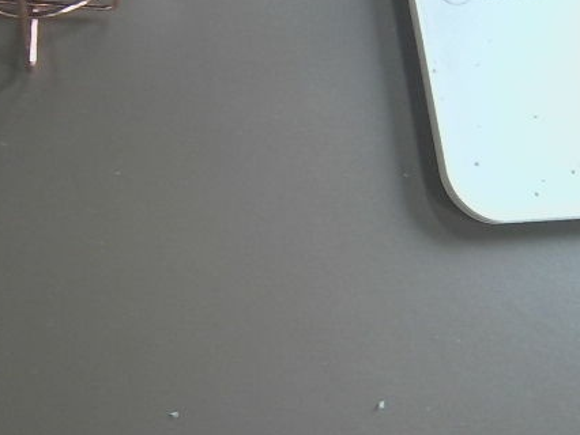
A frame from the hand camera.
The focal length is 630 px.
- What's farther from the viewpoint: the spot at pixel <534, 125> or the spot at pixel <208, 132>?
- the spot at pixel <534, 125>
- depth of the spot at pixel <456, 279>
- ~381mm
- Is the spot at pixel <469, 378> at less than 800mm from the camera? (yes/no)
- yes
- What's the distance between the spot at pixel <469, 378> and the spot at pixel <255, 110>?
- ~194mm
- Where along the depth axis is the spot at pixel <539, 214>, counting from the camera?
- ~409mm
